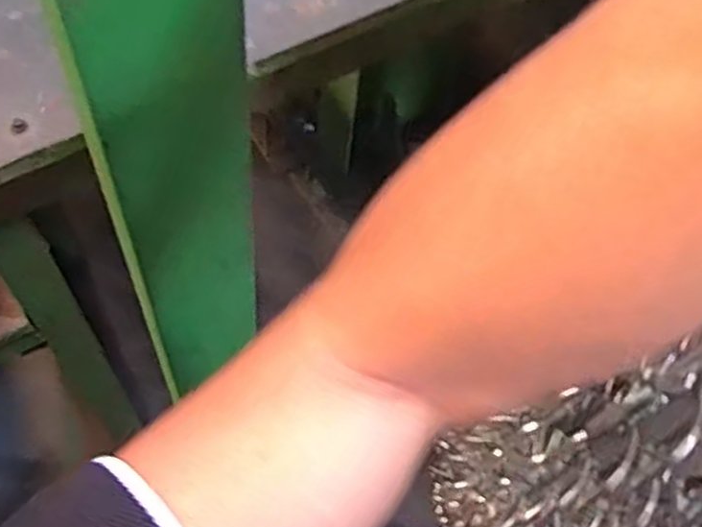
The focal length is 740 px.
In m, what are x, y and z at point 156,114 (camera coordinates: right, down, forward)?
(-0.091, -0.070, 0.337)

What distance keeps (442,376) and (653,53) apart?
101 millimetres

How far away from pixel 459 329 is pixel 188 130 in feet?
0.682

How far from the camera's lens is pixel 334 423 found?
21.4cm

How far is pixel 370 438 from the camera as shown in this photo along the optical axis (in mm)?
219

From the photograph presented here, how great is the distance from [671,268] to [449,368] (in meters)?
0.062

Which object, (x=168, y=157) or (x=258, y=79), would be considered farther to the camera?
(x=258, y=79)

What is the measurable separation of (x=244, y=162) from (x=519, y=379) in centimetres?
23.1

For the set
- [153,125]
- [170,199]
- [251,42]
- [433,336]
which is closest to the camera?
[433,336]

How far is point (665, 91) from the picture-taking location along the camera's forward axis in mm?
157

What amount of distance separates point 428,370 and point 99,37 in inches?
7.22

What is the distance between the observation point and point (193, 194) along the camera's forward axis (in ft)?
1.314

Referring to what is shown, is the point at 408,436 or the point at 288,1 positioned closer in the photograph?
the point at 408,436

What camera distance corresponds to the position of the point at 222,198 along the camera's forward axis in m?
0.417

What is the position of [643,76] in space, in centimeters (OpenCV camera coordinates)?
(5.7, -3.7, 16.0)

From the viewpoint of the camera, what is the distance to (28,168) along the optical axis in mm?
567

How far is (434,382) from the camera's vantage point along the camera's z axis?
0.220 m

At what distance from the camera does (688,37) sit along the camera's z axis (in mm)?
152

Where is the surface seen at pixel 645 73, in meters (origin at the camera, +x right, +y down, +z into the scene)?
(0.058, -0.038, 0.159)

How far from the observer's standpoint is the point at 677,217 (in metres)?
0.165

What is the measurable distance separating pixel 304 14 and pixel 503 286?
0.521 m

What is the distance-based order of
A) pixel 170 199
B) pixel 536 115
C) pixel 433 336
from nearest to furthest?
pixel 536 115, pixel 433 336, pixel 170 199

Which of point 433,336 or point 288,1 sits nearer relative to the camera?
point 433,336
